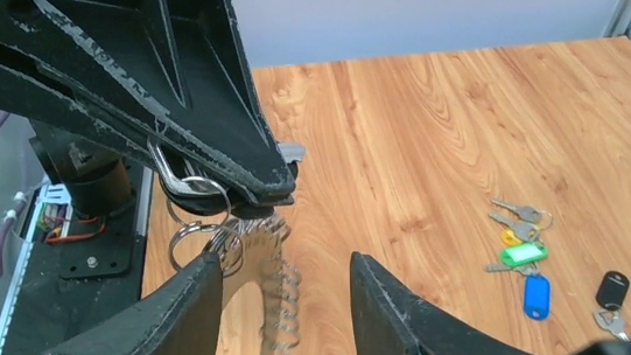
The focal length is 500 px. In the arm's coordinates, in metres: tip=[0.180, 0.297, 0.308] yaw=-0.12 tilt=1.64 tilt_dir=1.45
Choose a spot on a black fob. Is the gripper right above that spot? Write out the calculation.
Black fob: pixel (614, 289)
Spot straight below the gripper: below the image
Error right in the image ≈ 0.309 m
Error up in the image ≈ 0.178 m
Image right, in the arm's axes = (cos(yaw), sin(yaw)) = (cos(-0.12), sin(-0.12)) = (0.993, -0.120)
Image up, in the arm's axes = (-sin(yaw), cos(yaw)) = (0.120, 0.993)
Move = error right × image right + error up × image up = 0.309 × (0.993, -0.120) + 0.178 × (0.120, 0.993) = (0.328, 0.140) m
Goal = tip + move = (0.180, 0.297) + (0.328, 0.140) = (0.508, 0.437) m
Distance to move = √(0.328² + 0.140²) = 0.357 m
Lined up (within 0.02 m)? 0.357 ≥ 0.02, so no
